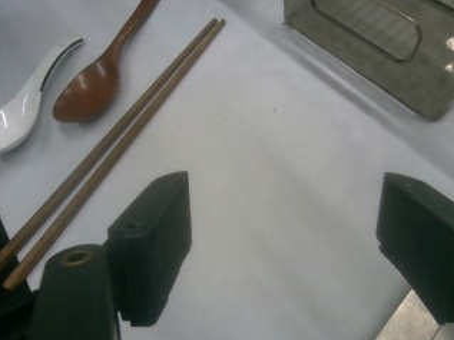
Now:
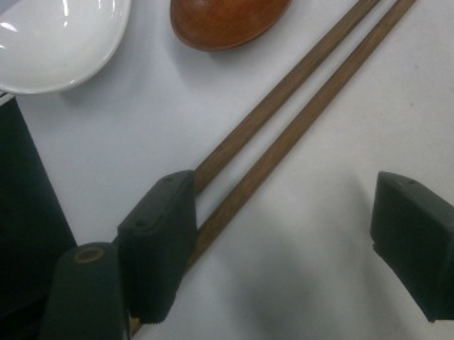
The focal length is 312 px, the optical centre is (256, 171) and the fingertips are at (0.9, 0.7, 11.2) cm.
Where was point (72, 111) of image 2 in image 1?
[9, 167]
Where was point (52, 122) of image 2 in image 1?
out of view
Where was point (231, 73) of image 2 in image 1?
[90, 132]
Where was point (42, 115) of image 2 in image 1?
out of view
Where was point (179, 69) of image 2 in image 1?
[64, 136]
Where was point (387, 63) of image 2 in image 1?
[165, 112]
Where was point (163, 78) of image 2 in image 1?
[56, 141]
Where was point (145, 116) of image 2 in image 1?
[46, 161]
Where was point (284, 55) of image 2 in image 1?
[115, 119]
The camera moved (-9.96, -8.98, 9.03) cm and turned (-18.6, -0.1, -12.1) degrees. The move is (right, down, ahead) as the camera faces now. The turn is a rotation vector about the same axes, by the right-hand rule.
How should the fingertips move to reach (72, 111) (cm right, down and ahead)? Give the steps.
Match in image 1: (9, 167)
Lens distortion: small
Corrected for the turn = (9, 167) rotated by (18.6, 0.1, 12.1) degrees = (6, 4)
Disparity in y = 4 - 111 = -107 px
Pixels from centre = 4 - 171 = -167 px
Depth = (focal length · move down - pixels from centre · move ahead) / disparity = (312 · (-8.98) - (-167) · 9.03) / (-107) = (-2801.76 - (-1508.01)) / (-107) = -1293.75 / (-107) = 12.1 cm
Right of the camera = (x - centre x) · depth / focal length = (72 - 256) · 12.1 / 312 = -7.1 cm
Down from the camera = (y - centre y) · depth / focal length = (111 - 171) · 12.1 / 312 = -2.3 cm
Offset = (right, down, depth) - fingertips = (-7.1, -2.3, 12.1) - (0.9, 0.7, 11.2) = (-8.0, -3.0, 0.9) cm
Between the fingers? no
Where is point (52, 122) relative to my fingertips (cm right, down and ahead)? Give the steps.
Match in image 1: out of view, so can't triangulate
Depth by eye ≈ 11.9 cm
Right of the camera = (x - centre x) · depth / focal length = (52 - 256) · 11.9 / 312 = -7.8 cm
Down from the camera = (y - centre y) · depth / focal length = (122 - 171) · 11.9 / 312 = -1.9 cm
Offset = (right, down, depth) - fingertips = (-7.8, -1.9, 11.9) - (0.9, 0.7, 11.2) = (-8.7, -2.6, 0.7) cm
Between the fingers? no
